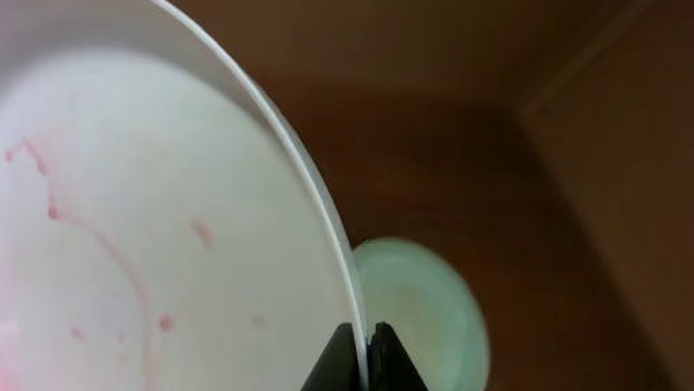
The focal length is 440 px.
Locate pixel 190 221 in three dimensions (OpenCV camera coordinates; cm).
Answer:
(-3.8, 0.6, 10.7)

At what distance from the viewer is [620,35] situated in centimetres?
65.5

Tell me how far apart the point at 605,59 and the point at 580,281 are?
0.355 meters

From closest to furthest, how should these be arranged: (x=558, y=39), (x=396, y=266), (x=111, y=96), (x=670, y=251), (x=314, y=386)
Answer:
(x=314, y=386)
(x=111, y=96)
(x=396, y=266)
(x=670, y=251)
(x=558, y=39)

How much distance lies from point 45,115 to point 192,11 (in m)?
0.413

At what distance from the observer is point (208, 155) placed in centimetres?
10.4

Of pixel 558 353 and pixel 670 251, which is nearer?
pixel 558 353

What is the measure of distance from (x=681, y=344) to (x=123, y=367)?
0.733 m

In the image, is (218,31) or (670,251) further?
(670,251)

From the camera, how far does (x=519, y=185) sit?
0.689m

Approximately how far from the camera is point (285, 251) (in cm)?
9.9

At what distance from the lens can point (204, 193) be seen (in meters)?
0.106

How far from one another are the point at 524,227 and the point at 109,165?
613 mm

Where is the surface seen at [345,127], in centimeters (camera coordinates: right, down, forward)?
(-0.1, -9.2, 58.7)

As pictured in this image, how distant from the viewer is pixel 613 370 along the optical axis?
0.546 meters

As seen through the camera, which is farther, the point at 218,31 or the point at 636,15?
the point at 636,15

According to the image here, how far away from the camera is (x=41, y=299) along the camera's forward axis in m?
0.130

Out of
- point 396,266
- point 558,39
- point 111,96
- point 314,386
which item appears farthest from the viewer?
point 558,39

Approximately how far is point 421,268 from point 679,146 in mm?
428

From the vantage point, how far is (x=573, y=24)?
0.678 meters

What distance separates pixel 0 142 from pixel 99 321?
59 mm

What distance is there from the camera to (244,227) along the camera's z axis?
10.2 centimetres

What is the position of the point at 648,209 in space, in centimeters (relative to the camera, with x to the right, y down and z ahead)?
(45.0, 2.1, 62.9)
